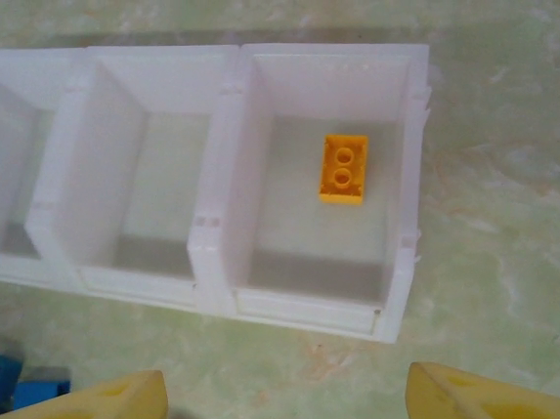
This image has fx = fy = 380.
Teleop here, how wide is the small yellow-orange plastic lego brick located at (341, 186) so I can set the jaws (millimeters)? 31 millimetres
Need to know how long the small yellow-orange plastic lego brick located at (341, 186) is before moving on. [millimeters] 51 millimetres
